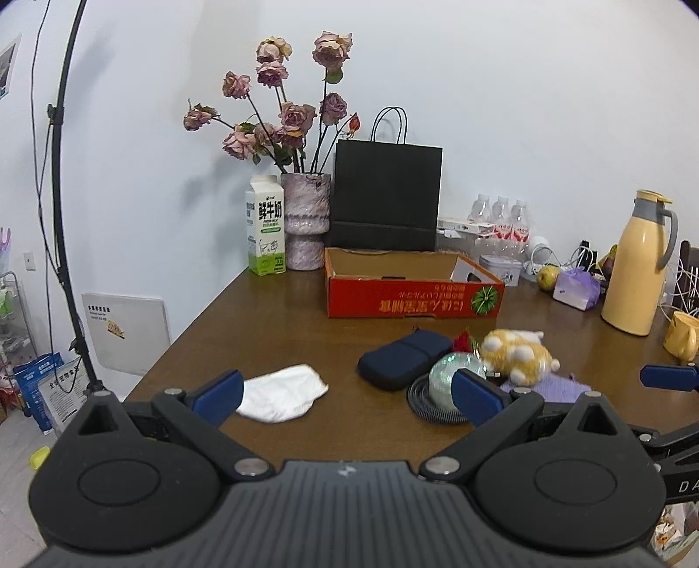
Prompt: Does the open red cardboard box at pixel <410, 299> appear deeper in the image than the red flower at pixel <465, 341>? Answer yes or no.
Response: Yes.

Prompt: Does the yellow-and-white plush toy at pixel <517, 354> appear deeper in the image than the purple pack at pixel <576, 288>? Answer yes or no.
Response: No.

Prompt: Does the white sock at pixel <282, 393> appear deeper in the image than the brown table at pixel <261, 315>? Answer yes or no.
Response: No.

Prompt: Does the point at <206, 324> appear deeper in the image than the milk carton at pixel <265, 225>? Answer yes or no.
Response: No.

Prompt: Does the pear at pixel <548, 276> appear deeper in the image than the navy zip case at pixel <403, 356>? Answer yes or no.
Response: Yes.

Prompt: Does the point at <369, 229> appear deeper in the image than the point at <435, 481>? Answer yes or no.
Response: Yes.

